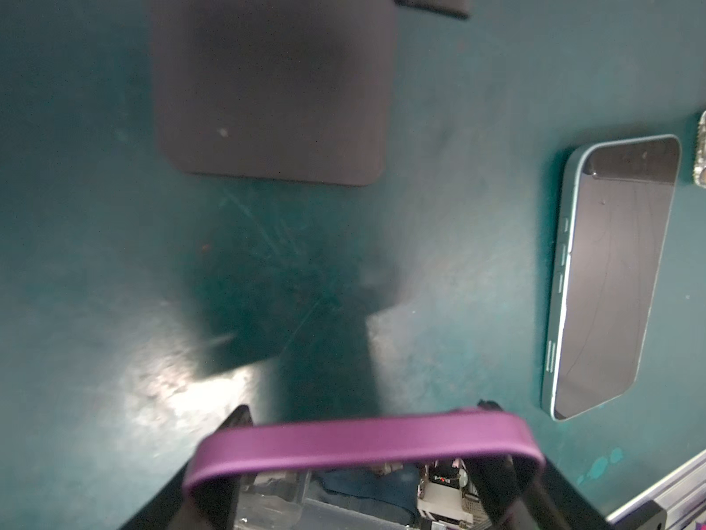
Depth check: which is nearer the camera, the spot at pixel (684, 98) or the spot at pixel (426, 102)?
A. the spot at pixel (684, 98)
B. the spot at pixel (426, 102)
B
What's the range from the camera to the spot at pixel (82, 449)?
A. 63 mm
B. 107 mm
B
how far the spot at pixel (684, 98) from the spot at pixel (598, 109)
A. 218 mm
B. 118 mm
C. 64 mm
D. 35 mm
C
